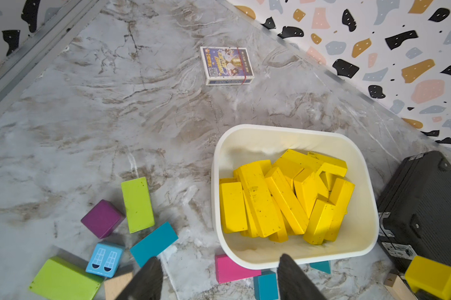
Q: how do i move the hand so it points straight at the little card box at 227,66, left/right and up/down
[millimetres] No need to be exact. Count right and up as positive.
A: +11, +71
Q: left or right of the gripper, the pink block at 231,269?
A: right
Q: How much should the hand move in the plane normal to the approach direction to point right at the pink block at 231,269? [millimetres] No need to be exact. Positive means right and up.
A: +14, -145
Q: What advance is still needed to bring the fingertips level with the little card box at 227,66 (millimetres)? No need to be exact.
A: 284
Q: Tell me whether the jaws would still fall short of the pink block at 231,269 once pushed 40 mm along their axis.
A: yep
